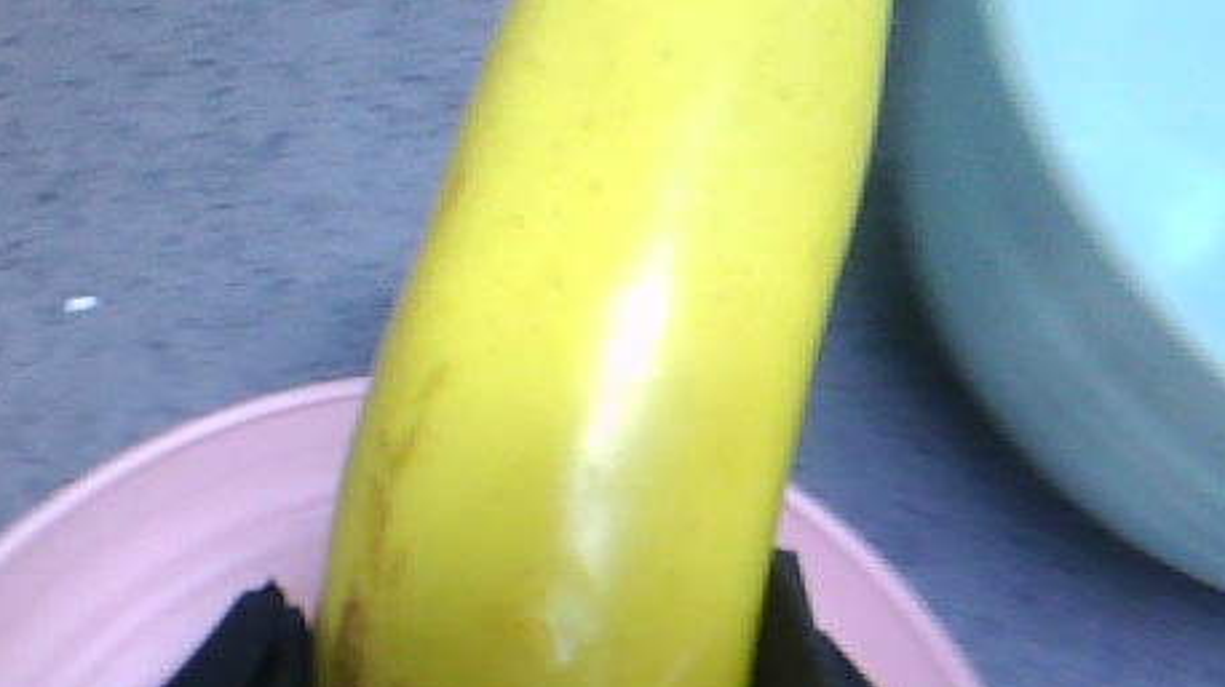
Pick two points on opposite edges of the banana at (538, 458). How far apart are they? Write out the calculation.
Real size: about 3.5 cm
Edge pixels: (360, 429), (779, 499)
Size in the image = sqrt((779 - 360)^2 + (499 - 429)^2) = 425 px
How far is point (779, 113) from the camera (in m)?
0.11
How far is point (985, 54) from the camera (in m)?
0.20
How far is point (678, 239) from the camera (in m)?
0.10
